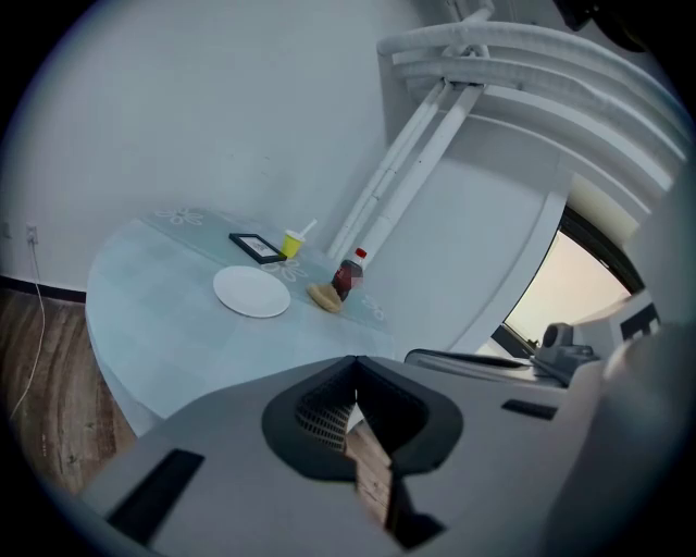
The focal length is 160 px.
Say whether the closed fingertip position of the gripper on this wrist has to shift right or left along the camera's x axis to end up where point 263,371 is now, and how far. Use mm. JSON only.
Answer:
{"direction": "left", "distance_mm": 122}

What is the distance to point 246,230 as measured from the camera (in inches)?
21.05

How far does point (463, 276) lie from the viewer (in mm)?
659

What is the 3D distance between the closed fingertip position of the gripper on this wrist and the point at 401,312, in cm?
75.9

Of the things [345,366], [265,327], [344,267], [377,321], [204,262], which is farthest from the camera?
[377,321]

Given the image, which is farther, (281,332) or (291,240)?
(291,240)

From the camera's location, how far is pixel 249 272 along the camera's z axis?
331 mm

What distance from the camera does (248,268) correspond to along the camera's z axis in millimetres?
337

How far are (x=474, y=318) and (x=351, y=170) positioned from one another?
110.5 cm

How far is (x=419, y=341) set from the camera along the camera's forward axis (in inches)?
29.35

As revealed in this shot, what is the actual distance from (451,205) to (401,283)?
0.48 meters

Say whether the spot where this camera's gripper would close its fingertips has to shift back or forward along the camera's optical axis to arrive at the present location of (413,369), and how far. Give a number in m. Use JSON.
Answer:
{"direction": "back", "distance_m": 0.027}

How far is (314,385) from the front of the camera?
0.219 feet

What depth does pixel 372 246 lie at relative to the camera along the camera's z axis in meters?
0.74

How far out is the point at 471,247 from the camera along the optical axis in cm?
64.8

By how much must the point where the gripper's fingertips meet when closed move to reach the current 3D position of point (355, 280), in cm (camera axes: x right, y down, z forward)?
(0.4, -4.8, 32.3)

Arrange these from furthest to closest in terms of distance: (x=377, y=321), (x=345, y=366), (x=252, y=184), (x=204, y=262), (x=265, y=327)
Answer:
1. (x=252, y=184)
2. (x=377, y=321)
3. (x=204, y=262)
4. (x=265, y=327)
5. (x=345, y=366)

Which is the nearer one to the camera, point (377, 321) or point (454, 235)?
point (377, 321)

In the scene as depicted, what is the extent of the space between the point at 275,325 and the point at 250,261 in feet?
0.71

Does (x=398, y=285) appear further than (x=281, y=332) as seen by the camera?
Yes

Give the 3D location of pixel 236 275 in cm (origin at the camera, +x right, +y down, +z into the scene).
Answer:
(-23.4, -0.5, 29.8)

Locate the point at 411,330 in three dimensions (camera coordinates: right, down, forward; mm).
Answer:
(306, 261, 775)

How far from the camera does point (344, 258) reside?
0.85 metres

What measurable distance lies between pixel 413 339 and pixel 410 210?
26.97 inches

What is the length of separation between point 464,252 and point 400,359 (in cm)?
61.3

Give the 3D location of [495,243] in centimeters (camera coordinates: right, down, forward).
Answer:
(64.3, -15.6, 58.4)

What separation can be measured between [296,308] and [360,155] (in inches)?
42.50
